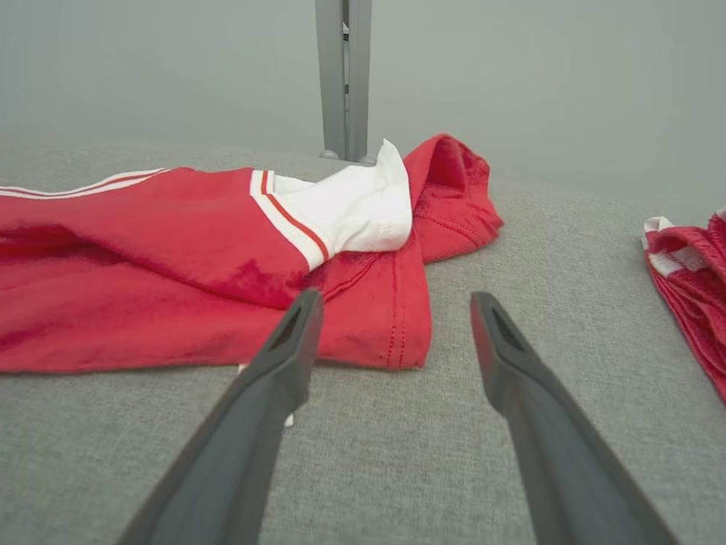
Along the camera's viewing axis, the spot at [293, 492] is 5.4 in out.
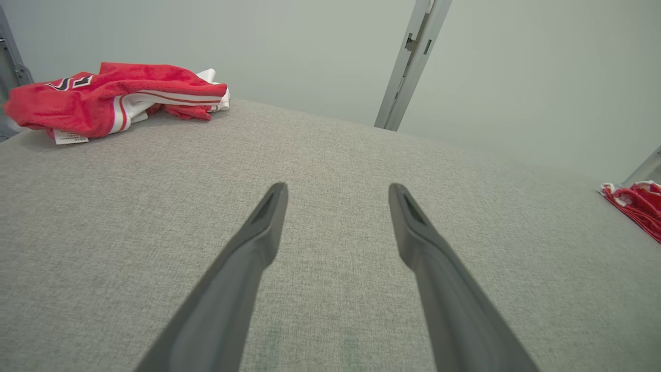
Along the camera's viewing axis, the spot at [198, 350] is 2.0 in out.
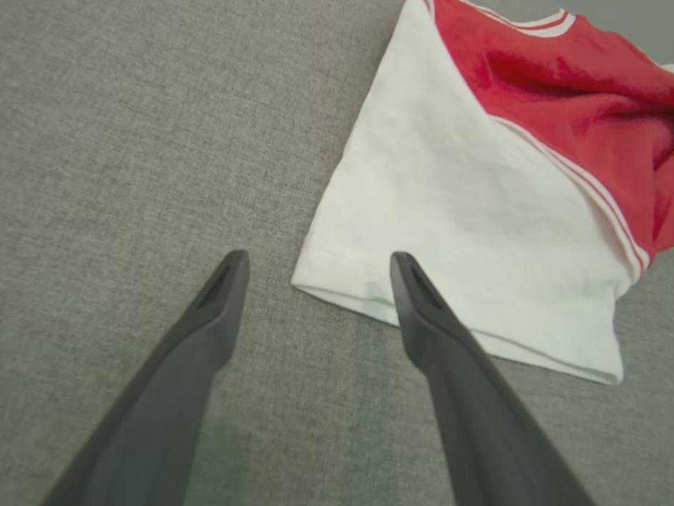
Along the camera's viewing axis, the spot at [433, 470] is 4.4 in out.
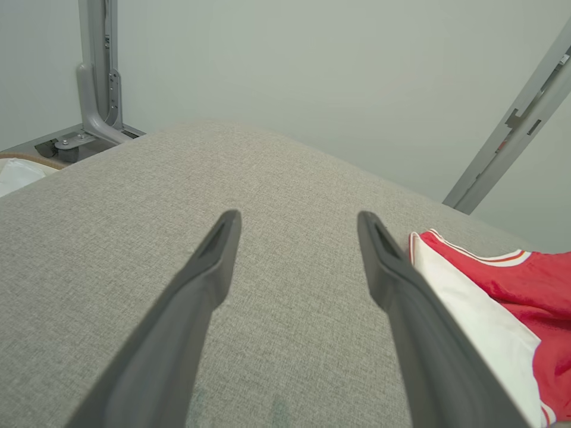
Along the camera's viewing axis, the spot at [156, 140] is 14.5 in out.
